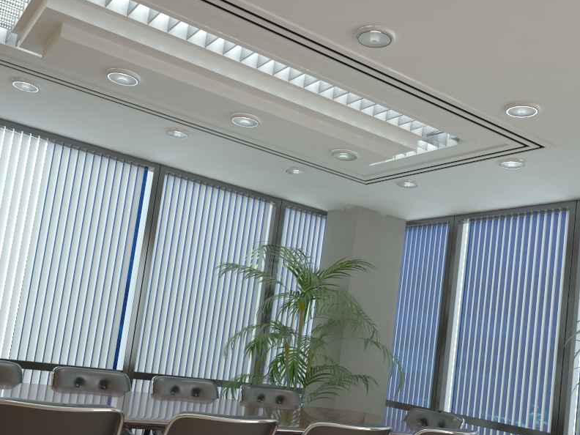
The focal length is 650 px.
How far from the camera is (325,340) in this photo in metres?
7.73

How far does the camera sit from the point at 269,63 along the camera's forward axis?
4470mm

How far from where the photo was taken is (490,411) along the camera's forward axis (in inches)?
267

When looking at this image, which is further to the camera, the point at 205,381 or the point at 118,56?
the point at 205,381

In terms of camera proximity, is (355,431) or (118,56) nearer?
(355,431)

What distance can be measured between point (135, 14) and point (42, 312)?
360 centimetres

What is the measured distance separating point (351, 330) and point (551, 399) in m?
2.30

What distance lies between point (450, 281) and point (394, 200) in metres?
1.15

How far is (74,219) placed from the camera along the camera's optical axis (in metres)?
6.62

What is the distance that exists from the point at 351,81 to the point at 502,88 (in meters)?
0.96

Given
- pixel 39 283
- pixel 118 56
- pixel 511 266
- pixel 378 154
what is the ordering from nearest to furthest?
pixel 118 56 < pixel 378 154 < pixel 39 283 < pixel 511 266

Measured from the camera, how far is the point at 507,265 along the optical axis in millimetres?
7024

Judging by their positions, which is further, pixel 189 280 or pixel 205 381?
pixel 189 280

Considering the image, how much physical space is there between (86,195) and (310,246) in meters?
2.90

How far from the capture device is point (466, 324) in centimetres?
732

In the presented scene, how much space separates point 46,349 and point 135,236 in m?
1.52

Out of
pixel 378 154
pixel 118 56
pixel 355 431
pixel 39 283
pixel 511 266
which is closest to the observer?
pixel 355 431

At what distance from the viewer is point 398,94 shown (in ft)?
14.7

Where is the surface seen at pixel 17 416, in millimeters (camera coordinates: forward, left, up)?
(2686, 1177, -855)

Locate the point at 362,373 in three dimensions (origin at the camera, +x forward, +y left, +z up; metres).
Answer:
(7.60, -0.86, -1.85)

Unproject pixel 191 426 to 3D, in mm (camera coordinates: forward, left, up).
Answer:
(3106, 487, -1033)

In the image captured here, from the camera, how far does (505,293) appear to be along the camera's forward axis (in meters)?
6.92

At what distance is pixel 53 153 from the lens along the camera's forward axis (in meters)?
6.60
